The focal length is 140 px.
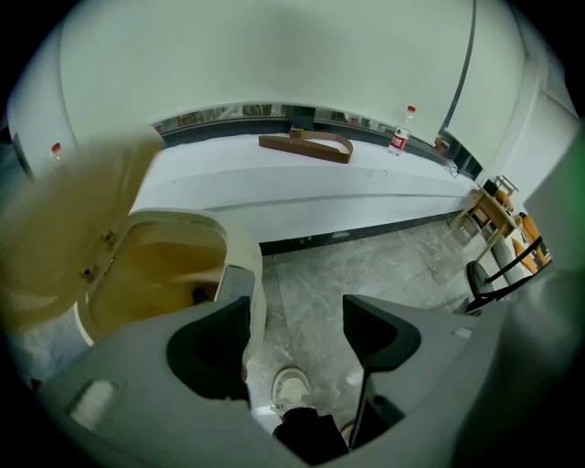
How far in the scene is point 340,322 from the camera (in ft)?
1.391

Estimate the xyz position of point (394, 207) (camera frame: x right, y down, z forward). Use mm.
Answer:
(439, -102, 513)

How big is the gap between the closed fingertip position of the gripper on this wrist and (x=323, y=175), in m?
0.297

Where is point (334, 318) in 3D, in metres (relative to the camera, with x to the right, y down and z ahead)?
(0.146, 0.312, 0.432)

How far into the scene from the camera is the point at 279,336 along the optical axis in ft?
1.253

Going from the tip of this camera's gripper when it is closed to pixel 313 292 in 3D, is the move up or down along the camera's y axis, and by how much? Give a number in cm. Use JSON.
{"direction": "down", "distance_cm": 18.0}

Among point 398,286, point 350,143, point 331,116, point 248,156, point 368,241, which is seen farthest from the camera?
point 368,241

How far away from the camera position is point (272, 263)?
55.4cm

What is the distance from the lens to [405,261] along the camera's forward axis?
59.9cm

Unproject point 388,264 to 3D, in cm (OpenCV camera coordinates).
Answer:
(47.1, 16.4, 58.7)

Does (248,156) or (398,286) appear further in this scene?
(398,286)

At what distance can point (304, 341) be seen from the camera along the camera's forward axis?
0.378m

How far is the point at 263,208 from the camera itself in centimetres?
36.7

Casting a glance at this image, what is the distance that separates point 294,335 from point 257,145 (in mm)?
609

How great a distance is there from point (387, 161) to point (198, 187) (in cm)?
58.1

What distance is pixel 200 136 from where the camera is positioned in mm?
392

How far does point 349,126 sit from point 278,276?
69.8 centimetres

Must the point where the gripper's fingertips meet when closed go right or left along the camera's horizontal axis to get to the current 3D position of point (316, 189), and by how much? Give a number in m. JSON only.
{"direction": "right", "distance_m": 0.055}

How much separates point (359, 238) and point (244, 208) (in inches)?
22.86

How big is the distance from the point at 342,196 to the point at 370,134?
423mm

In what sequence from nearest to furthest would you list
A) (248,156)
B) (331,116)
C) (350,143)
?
(248,156) → (350,143) → (331,116)

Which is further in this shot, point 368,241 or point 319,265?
point 368,241

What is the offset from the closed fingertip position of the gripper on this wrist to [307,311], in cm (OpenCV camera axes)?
(4.3, 23.0, 33.5)

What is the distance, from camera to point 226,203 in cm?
32.1

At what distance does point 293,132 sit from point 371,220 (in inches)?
18.38

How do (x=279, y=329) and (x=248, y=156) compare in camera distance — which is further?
(x=279, y=329)

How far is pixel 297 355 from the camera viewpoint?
34.9cm
